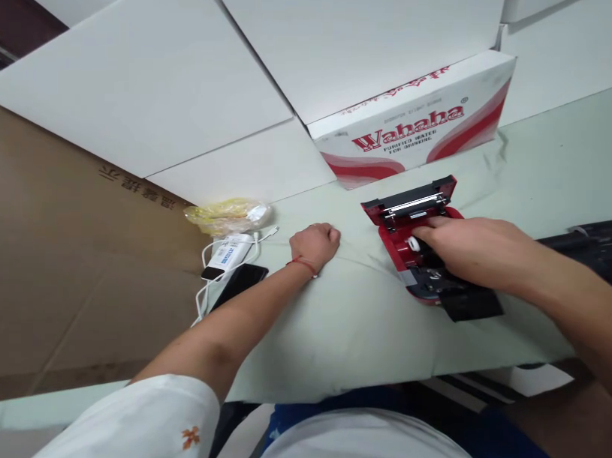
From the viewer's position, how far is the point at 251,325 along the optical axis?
0.300 meters

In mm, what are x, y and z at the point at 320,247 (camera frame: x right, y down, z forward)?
(27, 45, 439)

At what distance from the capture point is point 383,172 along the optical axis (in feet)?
1.632

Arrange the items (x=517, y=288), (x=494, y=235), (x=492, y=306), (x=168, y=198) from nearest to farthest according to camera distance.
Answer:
(x=517, y=288)
(x=494, y=235)
(x=492, y=306)
(x=168, y=198)

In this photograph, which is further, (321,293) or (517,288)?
(321,293)

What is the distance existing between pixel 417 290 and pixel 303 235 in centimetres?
24.0

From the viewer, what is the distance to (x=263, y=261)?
0.530 m

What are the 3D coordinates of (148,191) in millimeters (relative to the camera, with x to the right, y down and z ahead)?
(-325, -106, 526)

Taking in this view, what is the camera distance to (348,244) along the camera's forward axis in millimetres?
453

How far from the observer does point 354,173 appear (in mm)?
485

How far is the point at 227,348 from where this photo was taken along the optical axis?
27.4 cm

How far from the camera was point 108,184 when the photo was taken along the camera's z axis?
1.490ft

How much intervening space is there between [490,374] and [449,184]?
815mm

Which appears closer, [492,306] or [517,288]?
[517,288]

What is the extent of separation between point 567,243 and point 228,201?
615mm

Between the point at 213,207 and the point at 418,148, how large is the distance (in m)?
0.486

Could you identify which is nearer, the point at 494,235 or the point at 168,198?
the point at 494,235

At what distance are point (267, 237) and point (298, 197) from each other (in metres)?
0.153

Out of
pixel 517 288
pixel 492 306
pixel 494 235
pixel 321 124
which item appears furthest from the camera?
pixel 321 124

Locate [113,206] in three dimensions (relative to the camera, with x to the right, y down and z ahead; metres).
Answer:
(-0.335, -0.054, 0.450)

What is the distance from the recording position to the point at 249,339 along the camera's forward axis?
300 mm

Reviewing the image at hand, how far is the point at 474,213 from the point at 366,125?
0.881ft

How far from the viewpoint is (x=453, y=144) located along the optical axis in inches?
17.58
